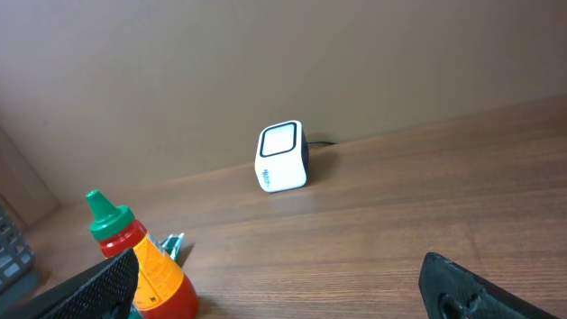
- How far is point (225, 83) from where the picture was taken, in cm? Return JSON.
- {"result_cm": 62.6}
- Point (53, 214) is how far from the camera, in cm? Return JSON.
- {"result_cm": 87.5}
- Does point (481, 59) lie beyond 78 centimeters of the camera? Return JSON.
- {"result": false}
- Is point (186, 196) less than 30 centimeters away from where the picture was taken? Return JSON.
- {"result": false}
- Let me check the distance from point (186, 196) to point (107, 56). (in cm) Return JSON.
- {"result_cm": 36.8}
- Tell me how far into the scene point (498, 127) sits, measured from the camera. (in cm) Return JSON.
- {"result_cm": 48.3}
